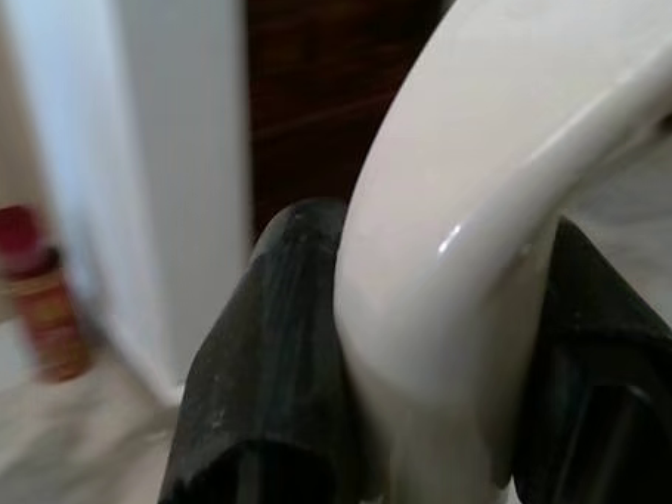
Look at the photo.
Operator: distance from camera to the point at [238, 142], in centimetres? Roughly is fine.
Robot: 80 cm or so.
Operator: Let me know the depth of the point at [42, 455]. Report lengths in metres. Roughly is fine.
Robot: Approximately 0.97 m.
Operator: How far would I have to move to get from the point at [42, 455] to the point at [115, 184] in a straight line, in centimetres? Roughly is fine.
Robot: 46 cm
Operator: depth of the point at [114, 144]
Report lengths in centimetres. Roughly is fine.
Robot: About 80 cm.
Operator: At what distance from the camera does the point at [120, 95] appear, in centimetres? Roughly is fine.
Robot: 74 cm, roughly.
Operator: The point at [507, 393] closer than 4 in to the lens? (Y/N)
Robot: Y
